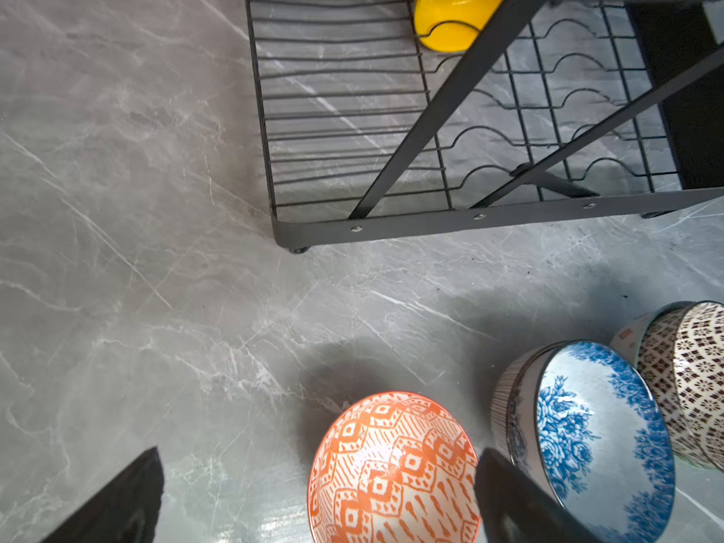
how far from the yellow bowl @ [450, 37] are the gripper tips right now
A: 0.373 meters
B: 0.724 meters
=> A: 0.373 meters
Which way must you shift to be aligned with the dish rack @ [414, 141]: left or right?
A: right
B: left
=> A: right
As viewed from the wrist camera, by how much is the dish rack above or below the gripper's line?
A: up by 0.076 meters
B: down by 0.076 meters
=> A: up by 0.076 meters
